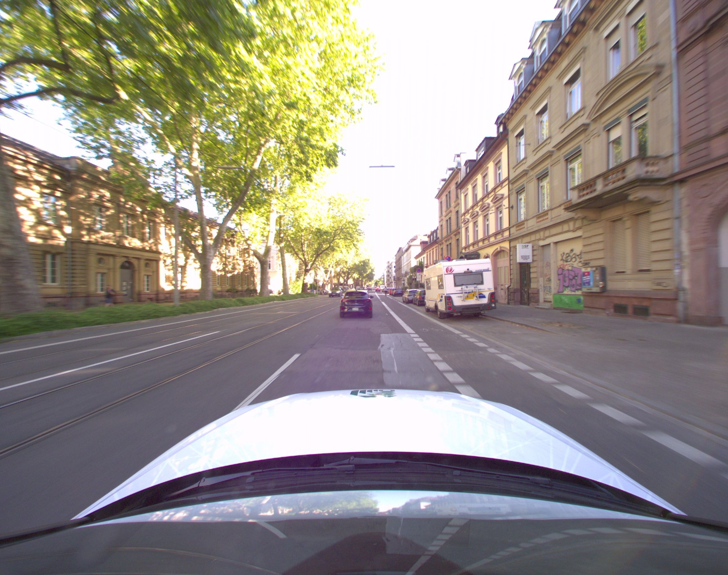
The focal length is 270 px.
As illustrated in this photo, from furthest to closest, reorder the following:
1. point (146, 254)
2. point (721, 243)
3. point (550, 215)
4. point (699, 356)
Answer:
point (146, 254) → point (550, 215) → point (721, 243) → point (699, 356)

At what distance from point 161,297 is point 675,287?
3652 cm

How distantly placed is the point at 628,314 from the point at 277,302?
28.8 meters

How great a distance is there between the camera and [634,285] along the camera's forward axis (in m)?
10.0

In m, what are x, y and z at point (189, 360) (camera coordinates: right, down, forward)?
(-3.90, 1.59, 5.90)

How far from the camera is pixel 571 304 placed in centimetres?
1332

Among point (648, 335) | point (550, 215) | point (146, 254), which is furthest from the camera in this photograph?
point (146, 254)

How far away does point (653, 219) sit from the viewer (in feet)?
29.9

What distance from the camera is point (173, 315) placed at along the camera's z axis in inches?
617

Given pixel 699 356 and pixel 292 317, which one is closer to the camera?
pixel 699 356

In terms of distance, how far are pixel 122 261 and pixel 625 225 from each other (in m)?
34.5

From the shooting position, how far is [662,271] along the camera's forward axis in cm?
894

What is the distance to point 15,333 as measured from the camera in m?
8.94

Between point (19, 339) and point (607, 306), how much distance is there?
69.8 ft

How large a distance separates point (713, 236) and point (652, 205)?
1.93m

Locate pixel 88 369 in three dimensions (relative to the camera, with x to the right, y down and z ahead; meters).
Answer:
(-5.42, 1.59, 5.26)

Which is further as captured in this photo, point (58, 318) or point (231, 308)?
point (231, 308)

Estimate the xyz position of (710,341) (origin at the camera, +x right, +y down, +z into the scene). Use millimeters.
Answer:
(7854, 1257, 6266)

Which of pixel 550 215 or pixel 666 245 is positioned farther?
pixel 550 215

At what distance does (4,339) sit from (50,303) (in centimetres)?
198

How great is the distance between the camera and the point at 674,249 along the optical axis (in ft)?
28.1

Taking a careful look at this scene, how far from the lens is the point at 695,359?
5.15 meters

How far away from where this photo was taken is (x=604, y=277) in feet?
36.2
